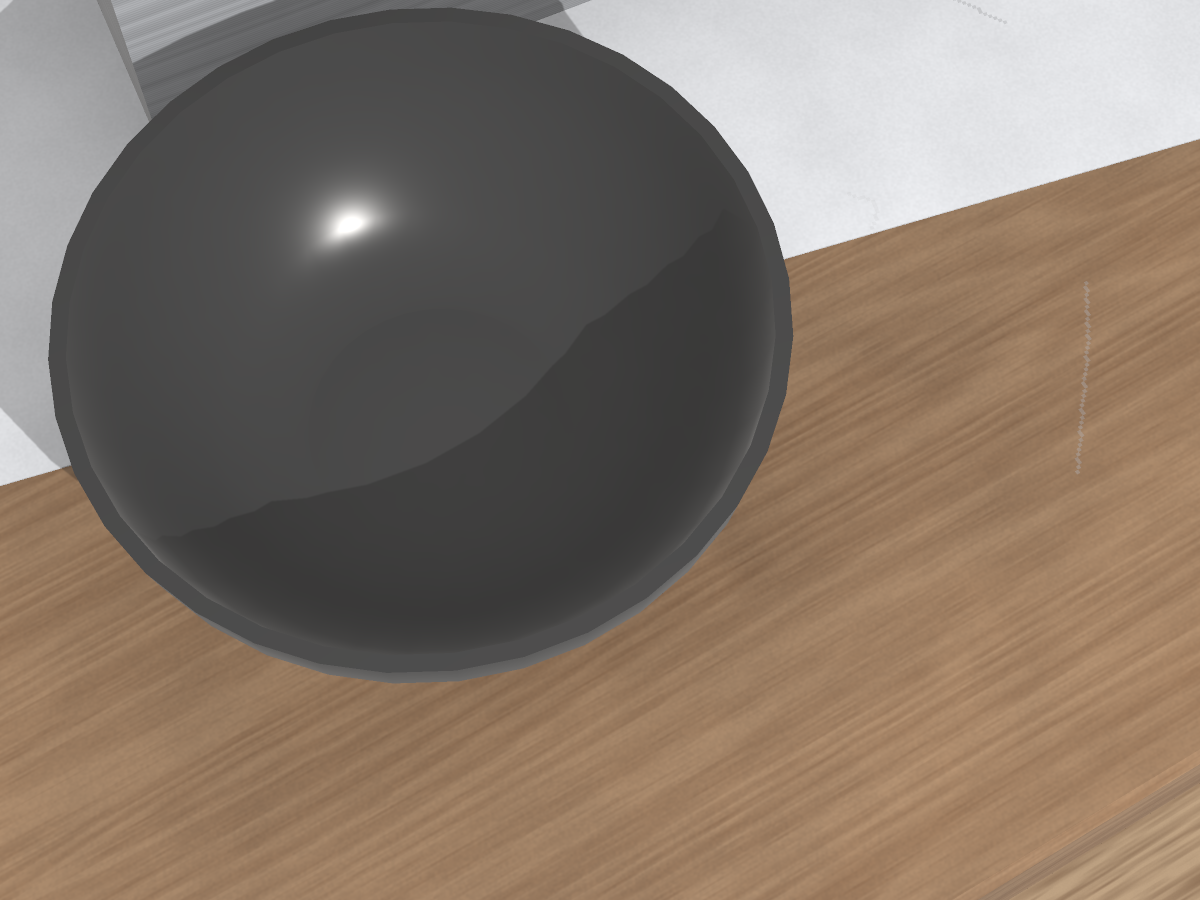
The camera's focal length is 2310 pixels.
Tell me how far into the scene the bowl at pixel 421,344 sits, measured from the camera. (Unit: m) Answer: 0.442m
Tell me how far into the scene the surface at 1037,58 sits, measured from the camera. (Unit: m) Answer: 0.472m
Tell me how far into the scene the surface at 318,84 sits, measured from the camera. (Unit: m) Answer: 0.427m
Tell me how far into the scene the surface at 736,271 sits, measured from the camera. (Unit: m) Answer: 0.414m
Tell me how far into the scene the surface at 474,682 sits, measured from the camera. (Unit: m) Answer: 0.419m
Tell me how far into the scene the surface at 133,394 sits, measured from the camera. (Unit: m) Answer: 0.415m
